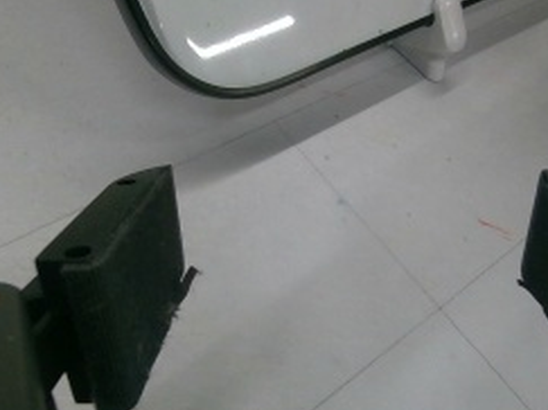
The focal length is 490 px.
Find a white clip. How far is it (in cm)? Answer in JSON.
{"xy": [436, 41], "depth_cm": 19.8}
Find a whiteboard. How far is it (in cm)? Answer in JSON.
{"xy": [242, 32], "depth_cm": 15.1}
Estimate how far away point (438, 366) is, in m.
0.15
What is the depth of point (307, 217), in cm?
17.1
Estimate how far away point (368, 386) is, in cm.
14.5
